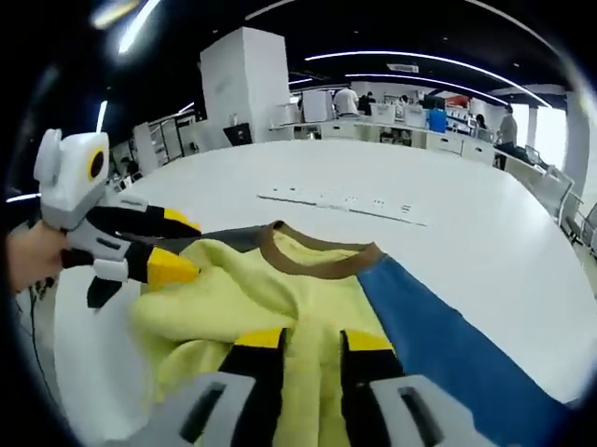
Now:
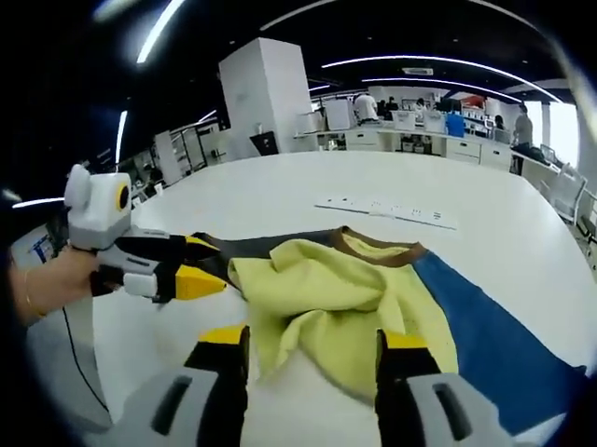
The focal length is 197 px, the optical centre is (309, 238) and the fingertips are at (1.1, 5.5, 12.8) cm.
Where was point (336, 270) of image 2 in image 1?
[241, 284]
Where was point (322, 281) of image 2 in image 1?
[217, 299]
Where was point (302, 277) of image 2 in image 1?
[199, 292]
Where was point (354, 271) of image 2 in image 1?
[260, 287]
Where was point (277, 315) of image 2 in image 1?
[165, 338]
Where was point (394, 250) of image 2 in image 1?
[336, 253]
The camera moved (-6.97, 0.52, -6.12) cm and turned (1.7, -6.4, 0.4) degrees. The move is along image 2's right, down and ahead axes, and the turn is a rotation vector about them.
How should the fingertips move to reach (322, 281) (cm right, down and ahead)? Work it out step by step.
Match in image 1: (217, 299)
Lens distortion: too large to triangulate
Depth ≈ 20.5 cm
Right of the camera = (x − centre x) × depth / focal length = (322 − 309) × 20.5 / 197 = 1.4 cm
Down from the camera = (y − centre y) × depth / focal length = (281 − 238) × 20.5 / 197 = 4.5 cm
Offset = (right, down, depth) − fingertips = (1.4, 4.5, 20.5) − (1.1, 5.5, 12.8) = (0.3, -1.0, 7.7) cm
Between the fingers? no
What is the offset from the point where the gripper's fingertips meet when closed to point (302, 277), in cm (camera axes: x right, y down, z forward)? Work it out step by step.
Match in image 1: (199, 292)
Lens distortion: too large to triangulate
Depth ≈ 21.2 cm
Right of the camera = (x − centre x) × depth / focal length = (302 − 309) × 21.2 / 197 = -0.8 cm
Down from the camera = (y − centre y) × depth / focal length = (277 − 238) × 21.2 / 197 = 4.2 cm
Offset = (right, down, depth) − fingertips = (-0.8, 4.2, 21.2) − (1.1, 5.5, 12.8) = (-1.9, -1.3, 8.4) cm
Between the fingers? no
